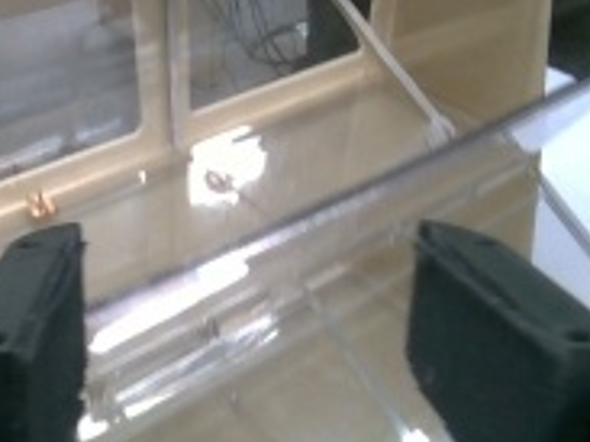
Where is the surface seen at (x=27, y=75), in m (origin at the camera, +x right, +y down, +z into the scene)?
(-0.693, -0.378, 1.738)

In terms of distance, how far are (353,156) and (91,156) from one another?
0.353 ft

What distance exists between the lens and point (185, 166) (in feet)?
0.94

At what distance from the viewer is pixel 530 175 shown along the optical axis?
32.2cm

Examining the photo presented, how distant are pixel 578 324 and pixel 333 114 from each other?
244 mm

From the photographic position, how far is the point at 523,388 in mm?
82

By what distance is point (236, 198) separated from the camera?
0.916ft

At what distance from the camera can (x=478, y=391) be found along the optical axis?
0.09 meters

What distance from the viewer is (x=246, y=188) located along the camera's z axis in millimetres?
283

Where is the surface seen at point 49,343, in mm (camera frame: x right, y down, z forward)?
(-27, 14, 74)

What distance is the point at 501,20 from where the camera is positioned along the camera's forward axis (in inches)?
12.21

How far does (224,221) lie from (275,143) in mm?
49

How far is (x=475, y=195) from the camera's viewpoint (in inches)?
12.51

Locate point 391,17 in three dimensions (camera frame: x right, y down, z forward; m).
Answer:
(0.044, -0.097, 0.348)

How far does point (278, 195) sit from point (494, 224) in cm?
10.3

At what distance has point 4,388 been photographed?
0.214 feet
